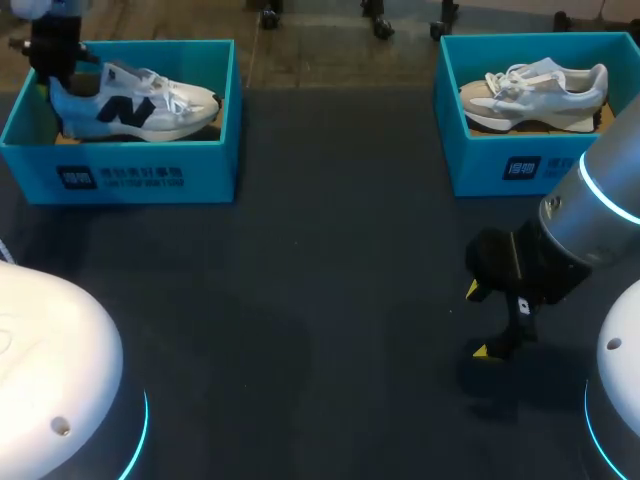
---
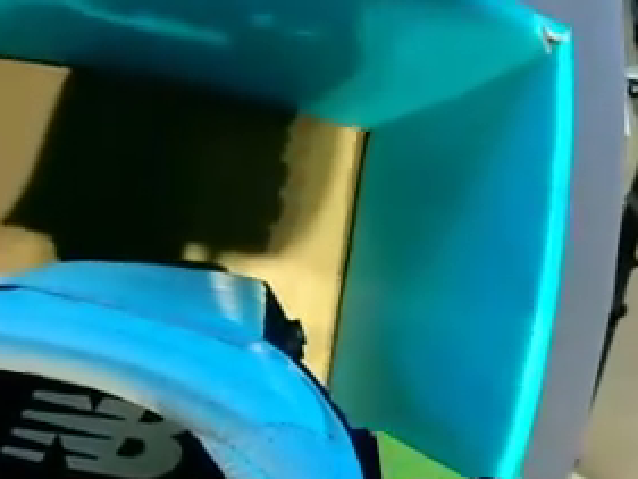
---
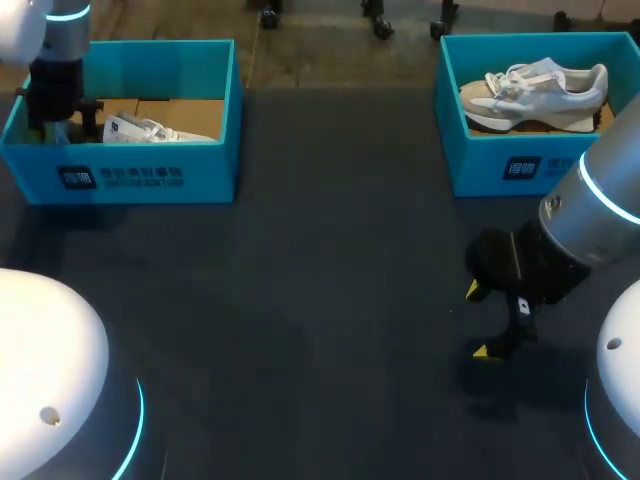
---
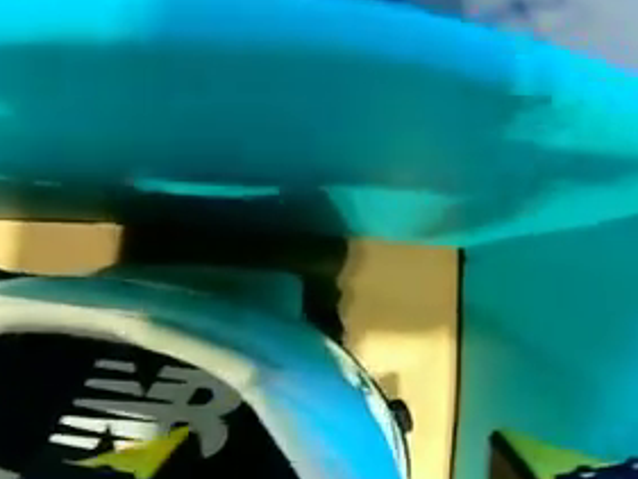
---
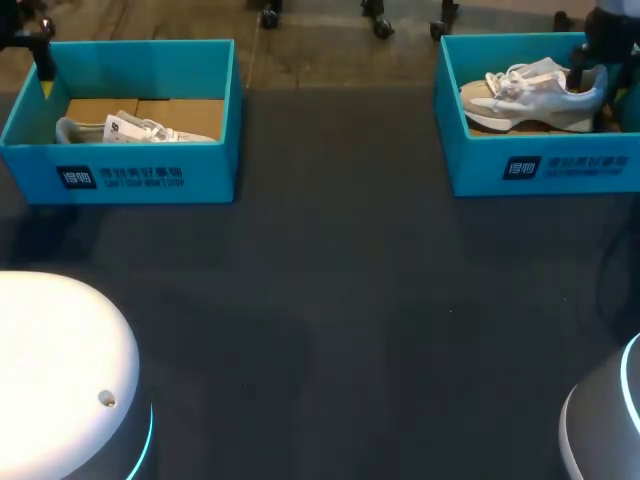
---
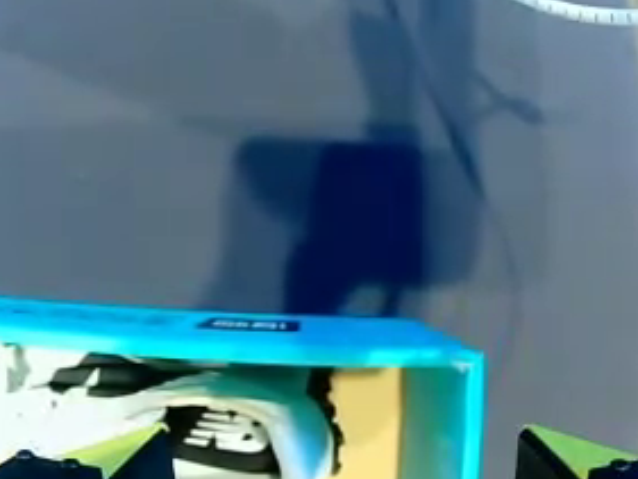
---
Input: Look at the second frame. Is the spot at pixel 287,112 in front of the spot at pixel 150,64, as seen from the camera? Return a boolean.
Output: False
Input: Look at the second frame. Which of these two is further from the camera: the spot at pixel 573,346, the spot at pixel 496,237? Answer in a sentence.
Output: It's the spot at pixel 573,346.
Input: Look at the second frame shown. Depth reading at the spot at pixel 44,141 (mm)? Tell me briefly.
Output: 199 mm.
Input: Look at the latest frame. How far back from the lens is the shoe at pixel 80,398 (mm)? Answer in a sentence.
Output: It's 253 mm away.
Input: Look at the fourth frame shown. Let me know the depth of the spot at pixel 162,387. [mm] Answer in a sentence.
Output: I'd say 128 mm.
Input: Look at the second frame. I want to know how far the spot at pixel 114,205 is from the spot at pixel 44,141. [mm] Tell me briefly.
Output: Roughly 48 mm in a straight line.
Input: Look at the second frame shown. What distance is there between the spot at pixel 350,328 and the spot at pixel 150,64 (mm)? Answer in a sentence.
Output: I'd say 157 mm.
